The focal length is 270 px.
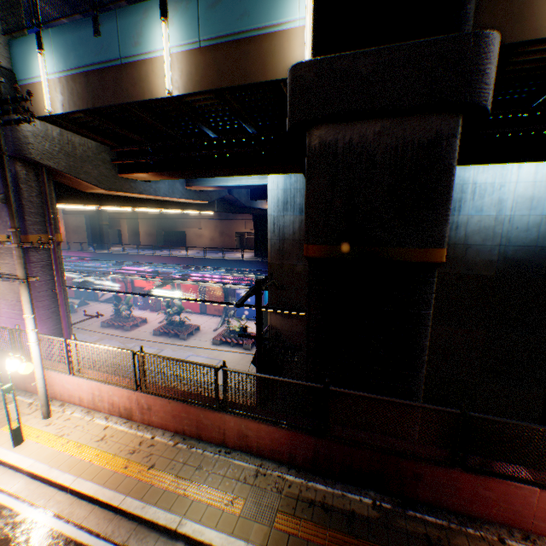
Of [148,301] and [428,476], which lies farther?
[148,301]

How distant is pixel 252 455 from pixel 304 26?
1066cm

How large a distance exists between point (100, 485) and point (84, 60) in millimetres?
12077

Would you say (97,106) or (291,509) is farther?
(97,106)

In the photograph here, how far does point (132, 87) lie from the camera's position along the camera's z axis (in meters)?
8.52

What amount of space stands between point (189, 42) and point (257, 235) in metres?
32.6

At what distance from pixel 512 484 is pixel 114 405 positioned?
31.1 ft

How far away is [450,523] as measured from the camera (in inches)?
207

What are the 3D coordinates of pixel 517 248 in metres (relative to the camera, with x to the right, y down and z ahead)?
(12.07, -1.20, 13.48)

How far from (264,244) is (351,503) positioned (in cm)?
3536

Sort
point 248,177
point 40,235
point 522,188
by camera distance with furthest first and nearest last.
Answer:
point 248,177 → point 522,188 → point 40,235

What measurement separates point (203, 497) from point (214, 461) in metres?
0.86

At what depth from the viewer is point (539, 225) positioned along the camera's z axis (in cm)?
1305

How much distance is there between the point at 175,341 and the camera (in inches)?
1051

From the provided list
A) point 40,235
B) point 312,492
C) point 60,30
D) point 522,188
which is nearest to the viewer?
point 312,492

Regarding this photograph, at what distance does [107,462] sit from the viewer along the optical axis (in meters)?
6.52

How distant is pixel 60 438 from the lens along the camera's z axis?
7.23m

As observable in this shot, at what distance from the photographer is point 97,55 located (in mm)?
8648

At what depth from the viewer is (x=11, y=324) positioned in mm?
11484

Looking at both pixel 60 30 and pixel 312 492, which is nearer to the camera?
pixel 312 492

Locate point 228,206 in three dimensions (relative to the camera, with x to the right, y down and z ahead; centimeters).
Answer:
(-451, -666, 2748)

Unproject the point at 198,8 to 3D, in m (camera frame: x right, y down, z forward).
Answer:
(-2.03, -7.22, 7.44)

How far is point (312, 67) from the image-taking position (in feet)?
20.1
